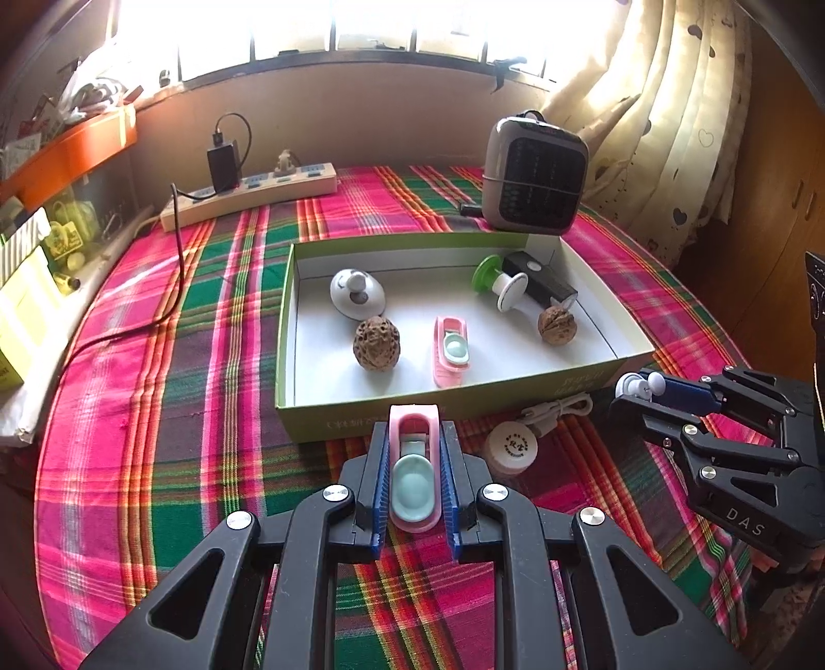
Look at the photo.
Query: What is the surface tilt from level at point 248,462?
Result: 0°
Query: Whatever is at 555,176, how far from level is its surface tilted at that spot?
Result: 83°
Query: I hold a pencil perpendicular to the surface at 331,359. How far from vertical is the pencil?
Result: 2°
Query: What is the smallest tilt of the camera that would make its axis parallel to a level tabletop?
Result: 46°
